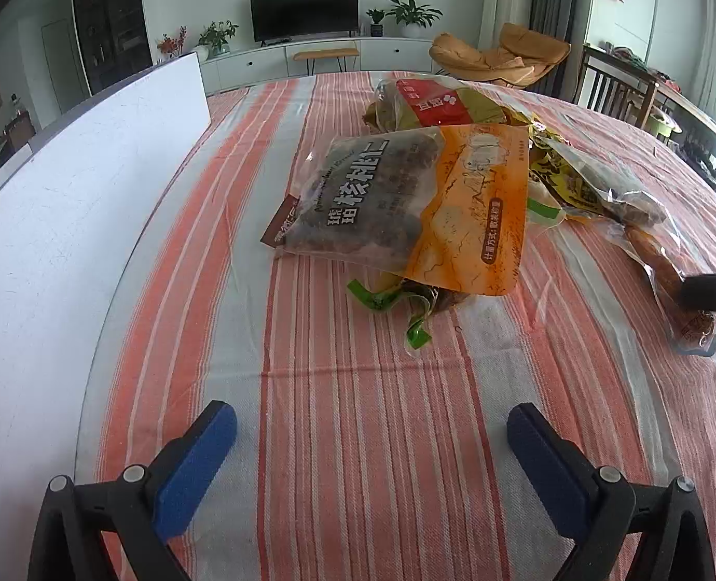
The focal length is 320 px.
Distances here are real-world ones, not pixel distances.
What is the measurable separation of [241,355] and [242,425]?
1.22 inches

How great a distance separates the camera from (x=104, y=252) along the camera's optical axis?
146mm

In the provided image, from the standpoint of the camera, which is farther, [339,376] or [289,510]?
[339,376]

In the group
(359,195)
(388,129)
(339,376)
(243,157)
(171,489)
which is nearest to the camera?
(171,489)

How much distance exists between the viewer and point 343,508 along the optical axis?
8.8 cm

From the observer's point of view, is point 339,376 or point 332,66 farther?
point 332,66

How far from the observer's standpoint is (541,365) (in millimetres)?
118

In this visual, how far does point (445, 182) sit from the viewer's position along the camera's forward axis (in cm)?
13.2

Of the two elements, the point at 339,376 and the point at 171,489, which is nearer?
the point at 171,489

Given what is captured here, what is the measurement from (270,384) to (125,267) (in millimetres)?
139

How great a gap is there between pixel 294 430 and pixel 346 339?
43mm

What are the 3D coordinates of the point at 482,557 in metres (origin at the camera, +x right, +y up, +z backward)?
(0.041, -0.087, -0.072)

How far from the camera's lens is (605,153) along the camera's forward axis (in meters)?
0.28

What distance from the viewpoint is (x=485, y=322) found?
0.13m

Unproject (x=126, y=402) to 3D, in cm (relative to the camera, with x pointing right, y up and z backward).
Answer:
(-10.6, -4.8, -11.1)

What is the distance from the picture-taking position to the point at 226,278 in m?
0.16

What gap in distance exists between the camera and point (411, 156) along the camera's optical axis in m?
0.15

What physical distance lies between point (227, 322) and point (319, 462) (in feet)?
0.25

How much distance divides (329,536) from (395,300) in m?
0.09

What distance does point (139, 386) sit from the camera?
4.61 inches

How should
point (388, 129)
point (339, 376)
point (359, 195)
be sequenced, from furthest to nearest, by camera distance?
1. point (388, 129)
2. point (359, 195)
3. point (339, 376)

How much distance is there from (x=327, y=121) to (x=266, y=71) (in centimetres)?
251.9

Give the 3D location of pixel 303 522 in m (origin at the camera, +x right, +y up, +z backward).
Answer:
(-0.019, -0.076, -0.084)
